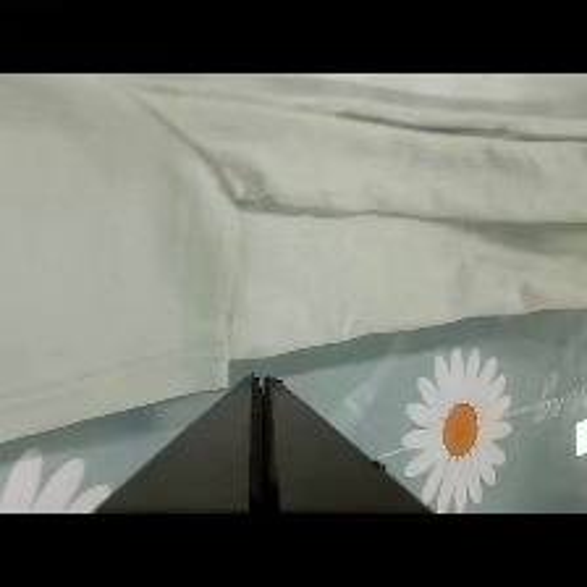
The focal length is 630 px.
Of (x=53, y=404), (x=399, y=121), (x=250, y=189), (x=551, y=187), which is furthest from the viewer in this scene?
(x=551, y=187)

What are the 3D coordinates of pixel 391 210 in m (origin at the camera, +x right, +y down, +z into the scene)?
(0.077, -0.060, 0.409)

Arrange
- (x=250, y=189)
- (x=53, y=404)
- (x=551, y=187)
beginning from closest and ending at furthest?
(x=53, y=404)
(x=250, y=189)
(x=551, y=187)

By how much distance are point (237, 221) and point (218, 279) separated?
3.3 centimetres

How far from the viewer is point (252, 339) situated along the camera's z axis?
0.35 m

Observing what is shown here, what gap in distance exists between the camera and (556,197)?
1.703 ft

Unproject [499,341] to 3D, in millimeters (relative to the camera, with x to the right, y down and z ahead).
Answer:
(173, 29, 482)

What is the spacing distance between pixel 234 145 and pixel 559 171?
12.43 inches

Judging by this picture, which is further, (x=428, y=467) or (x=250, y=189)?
(x=428, y=467)

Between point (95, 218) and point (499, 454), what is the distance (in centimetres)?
35.9

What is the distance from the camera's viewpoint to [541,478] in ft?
1.72

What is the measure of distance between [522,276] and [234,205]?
27.0cm

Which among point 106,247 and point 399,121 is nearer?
point 106,247

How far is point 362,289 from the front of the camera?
39.8 cm

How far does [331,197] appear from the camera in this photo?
0.38m

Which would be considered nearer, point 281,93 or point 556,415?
point 281,93

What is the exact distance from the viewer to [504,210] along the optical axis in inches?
18.86

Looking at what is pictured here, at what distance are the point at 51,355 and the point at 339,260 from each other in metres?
0.18

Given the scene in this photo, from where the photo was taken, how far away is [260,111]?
0.34 meters

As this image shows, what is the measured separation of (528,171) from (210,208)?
0.948 ft

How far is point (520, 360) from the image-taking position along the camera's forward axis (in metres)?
0.50

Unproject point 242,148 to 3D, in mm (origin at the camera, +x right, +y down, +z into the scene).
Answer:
(-17, -84, 340)

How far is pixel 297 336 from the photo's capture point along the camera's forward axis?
0.37 m
